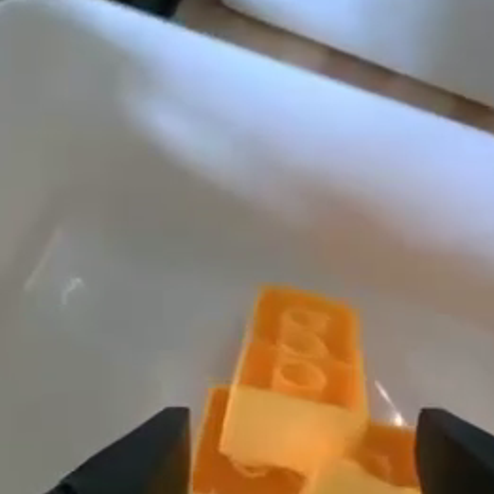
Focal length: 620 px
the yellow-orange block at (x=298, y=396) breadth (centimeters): 3.2
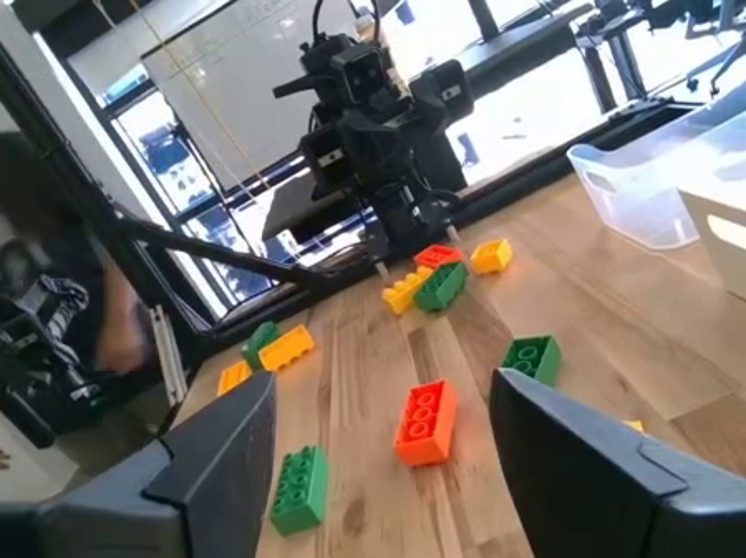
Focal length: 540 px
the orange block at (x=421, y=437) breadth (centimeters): 3.6
